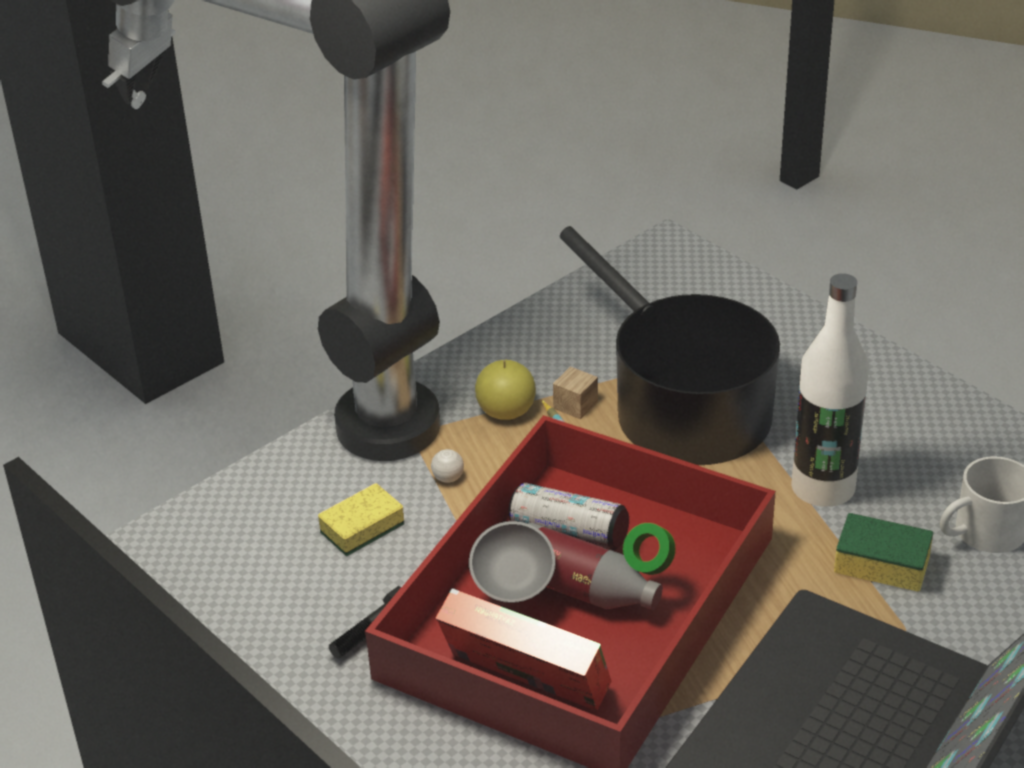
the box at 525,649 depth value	1.94 meters
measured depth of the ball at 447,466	2.25 meters
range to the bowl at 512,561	2.08 meters
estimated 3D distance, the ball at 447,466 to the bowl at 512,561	0.20 meters
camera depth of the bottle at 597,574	2.06 meters
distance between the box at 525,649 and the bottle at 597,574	0.16 meters
